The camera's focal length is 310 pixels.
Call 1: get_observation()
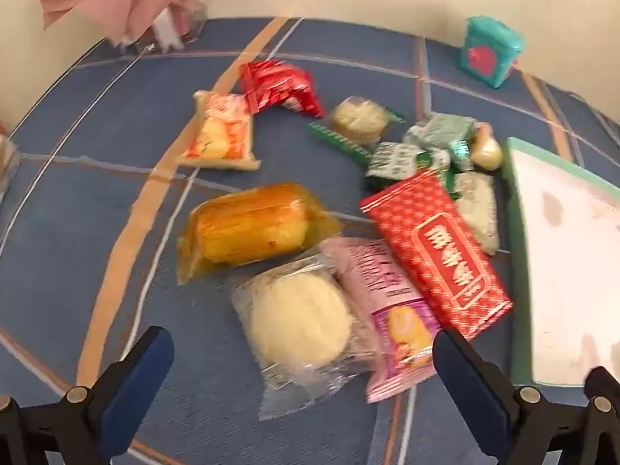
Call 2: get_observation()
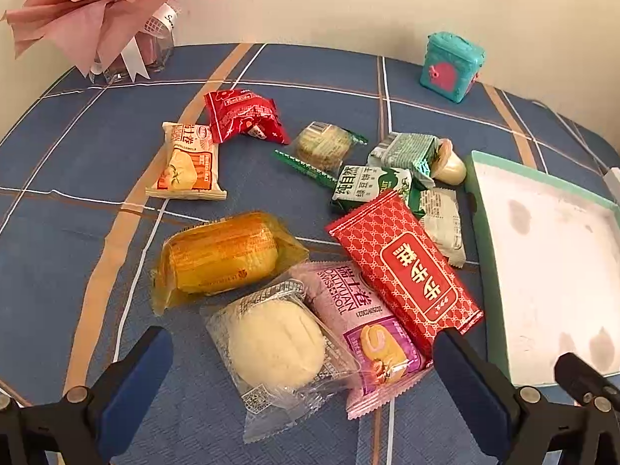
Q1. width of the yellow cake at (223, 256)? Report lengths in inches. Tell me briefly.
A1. Just about 1.8 inches.

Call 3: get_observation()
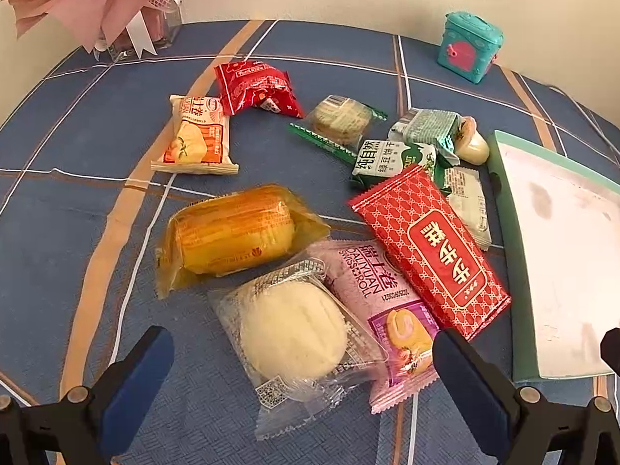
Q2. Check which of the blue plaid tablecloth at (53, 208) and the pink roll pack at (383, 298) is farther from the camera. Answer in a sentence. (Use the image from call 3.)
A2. My answer is the blue plaid tablecloth.

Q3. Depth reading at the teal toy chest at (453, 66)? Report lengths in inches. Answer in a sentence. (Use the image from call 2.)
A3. The camera is 13.2 inches from the teal toy chest at (453, 66).

